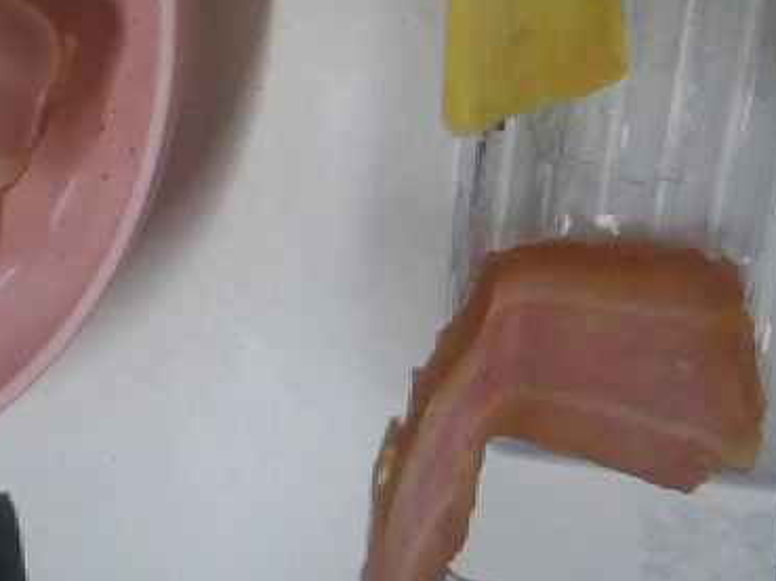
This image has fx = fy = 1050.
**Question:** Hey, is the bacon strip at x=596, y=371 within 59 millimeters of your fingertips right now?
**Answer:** no

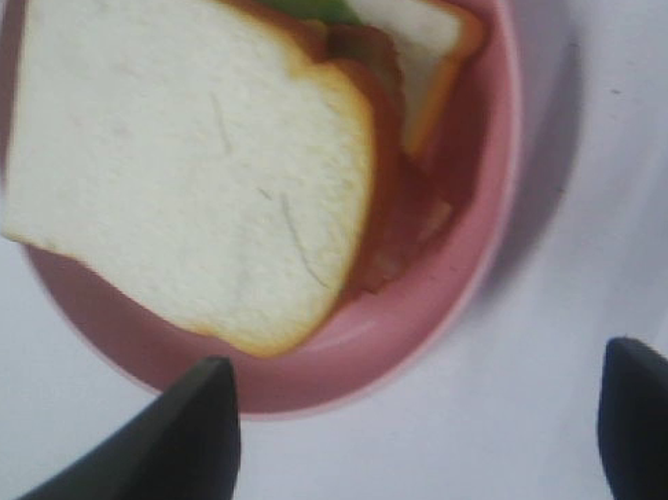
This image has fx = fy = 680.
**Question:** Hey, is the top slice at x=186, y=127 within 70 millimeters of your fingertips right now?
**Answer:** no

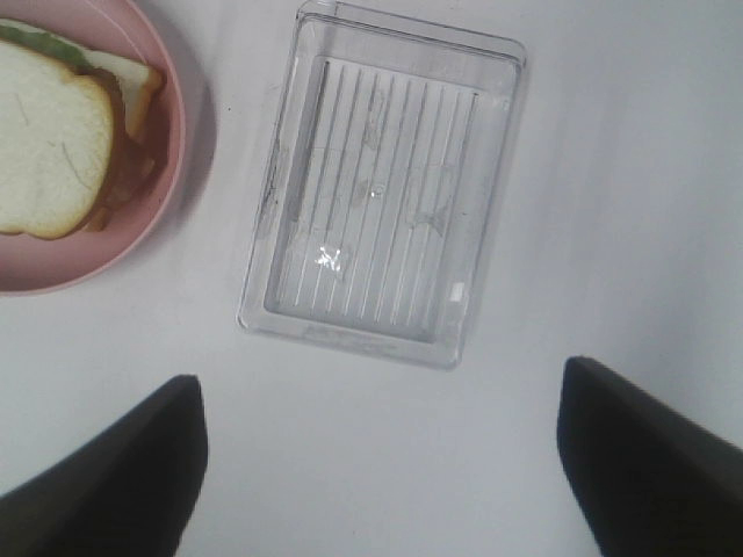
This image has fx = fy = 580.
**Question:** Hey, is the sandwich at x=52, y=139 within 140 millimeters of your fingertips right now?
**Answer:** no

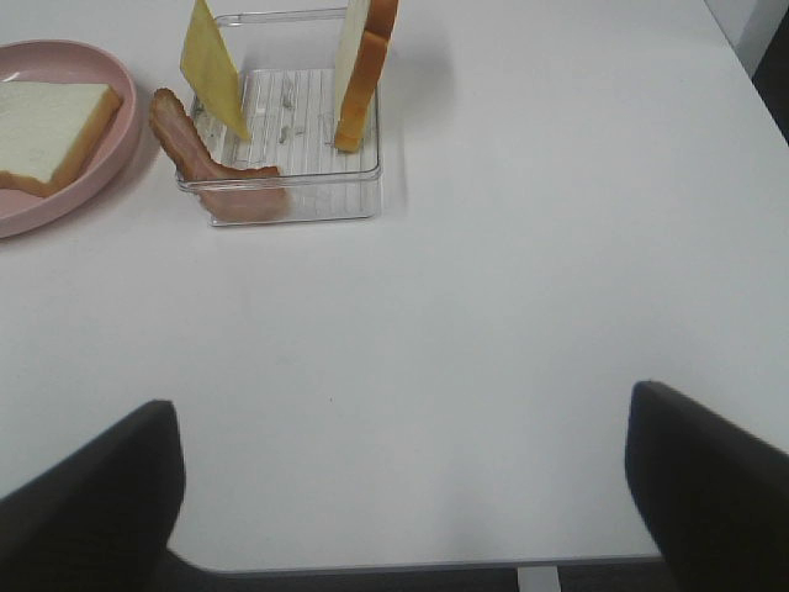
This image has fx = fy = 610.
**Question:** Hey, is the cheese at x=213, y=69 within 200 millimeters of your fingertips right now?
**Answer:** no

